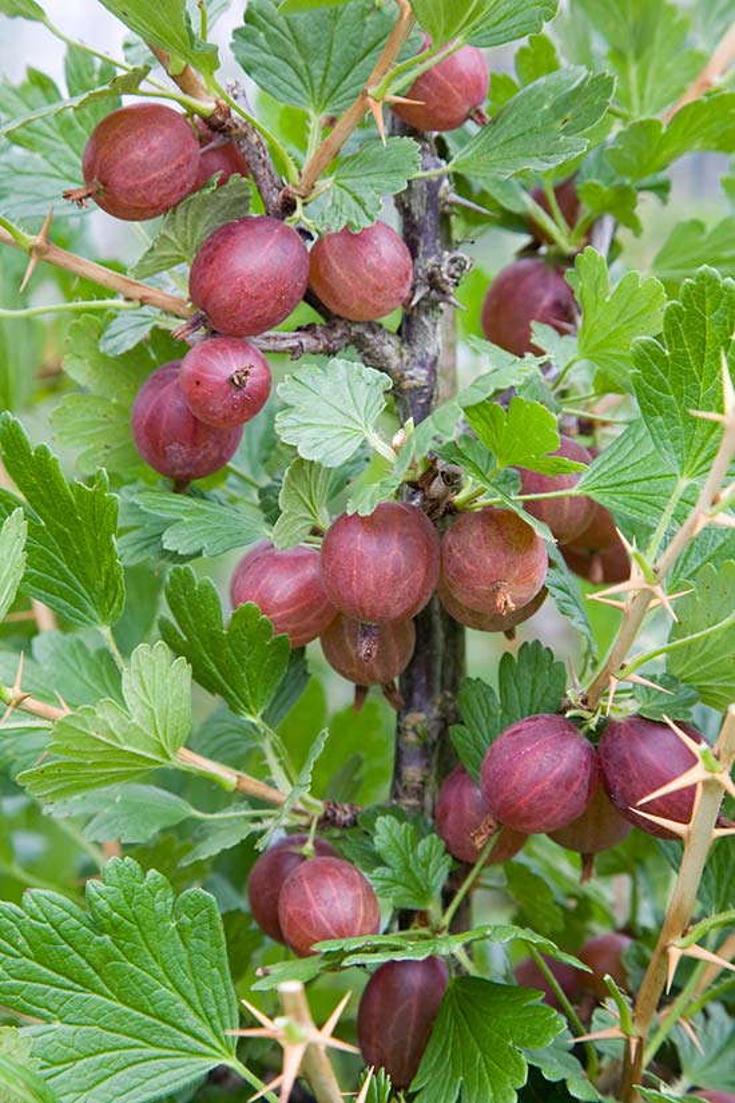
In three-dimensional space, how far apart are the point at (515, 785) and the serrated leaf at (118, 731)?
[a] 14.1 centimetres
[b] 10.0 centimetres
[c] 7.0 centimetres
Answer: [c] 7.0 centimetres
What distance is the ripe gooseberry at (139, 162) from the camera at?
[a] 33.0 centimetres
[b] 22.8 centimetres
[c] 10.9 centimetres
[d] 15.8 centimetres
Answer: [a] 33.0 centimetres
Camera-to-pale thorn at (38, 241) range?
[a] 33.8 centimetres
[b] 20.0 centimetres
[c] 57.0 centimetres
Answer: [a] 33.8 centimetres
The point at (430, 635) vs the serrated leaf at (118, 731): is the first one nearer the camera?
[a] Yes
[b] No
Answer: [b] No
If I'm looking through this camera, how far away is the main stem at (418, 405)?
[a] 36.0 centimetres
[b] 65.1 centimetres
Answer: [a] 36.0 centimetres
